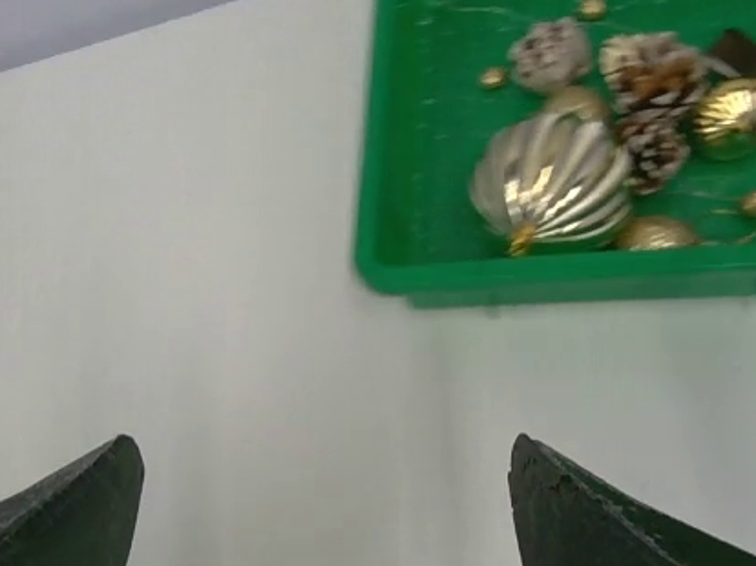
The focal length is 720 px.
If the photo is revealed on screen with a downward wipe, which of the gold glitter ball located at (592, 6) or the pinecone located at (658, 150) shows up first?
the gold glitter ball
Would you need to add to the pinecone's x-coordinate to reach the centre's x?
no
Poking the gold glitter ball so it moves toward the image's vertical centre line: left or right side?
right
